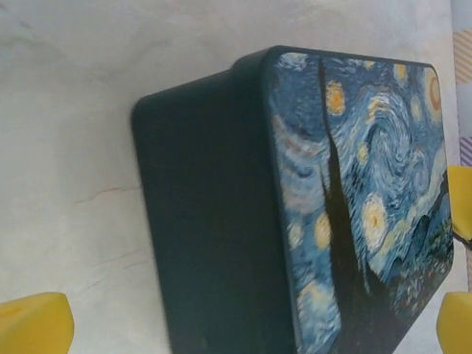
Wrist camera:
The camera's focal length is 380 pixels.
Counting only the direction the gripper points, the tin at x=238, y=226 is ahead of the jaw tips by 3.2 cm.
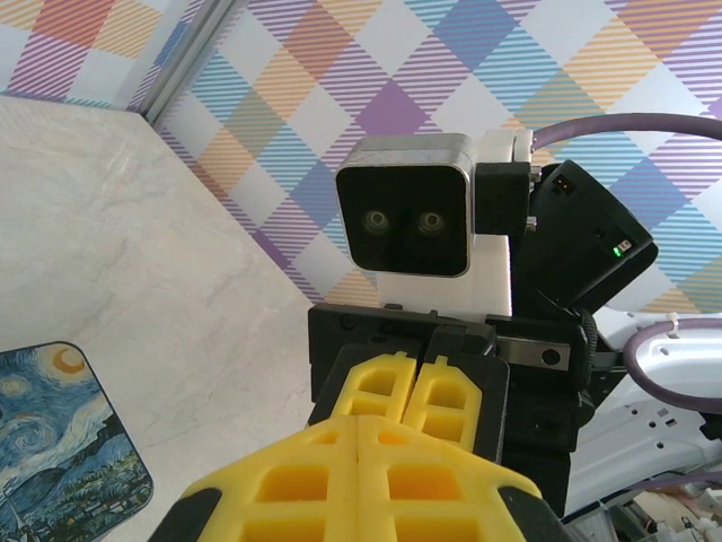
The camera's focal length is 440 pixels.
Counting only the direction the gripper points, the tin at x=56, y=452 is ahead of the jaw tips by 12.0 cm.
